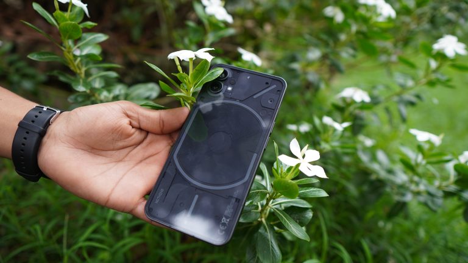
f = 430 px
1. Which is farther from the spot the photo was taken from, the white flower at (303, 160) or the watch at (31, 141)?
The watch
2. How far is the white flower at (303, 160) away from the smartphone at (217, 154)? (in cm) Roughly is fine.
9 cm
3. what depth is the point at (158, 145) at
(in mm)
424 mm
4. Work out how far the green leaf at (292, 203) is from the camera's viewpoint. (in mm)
376 mm
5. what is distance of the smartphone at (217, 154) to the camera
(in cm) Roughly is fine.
40 cm
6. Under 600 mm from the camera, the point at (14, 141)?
Yes
